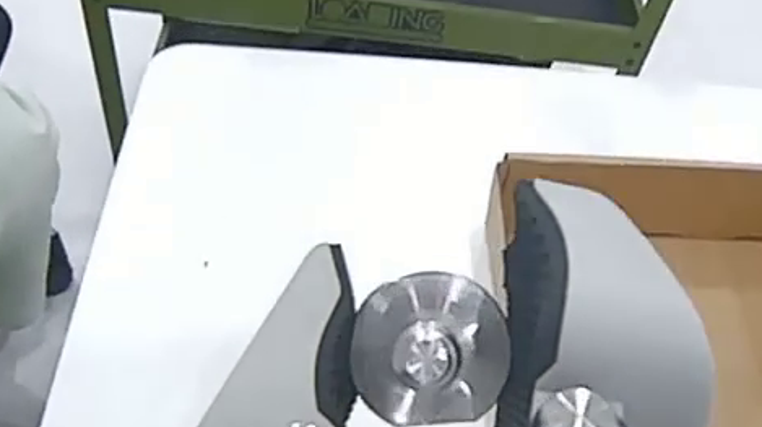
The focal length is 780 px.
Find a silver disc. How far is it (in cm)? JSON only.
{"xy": [431, 364], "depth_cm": 11.1}
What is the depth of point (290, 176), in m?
0.517
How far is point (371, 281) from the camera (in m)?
0.475
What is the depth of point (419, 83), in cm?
58.5
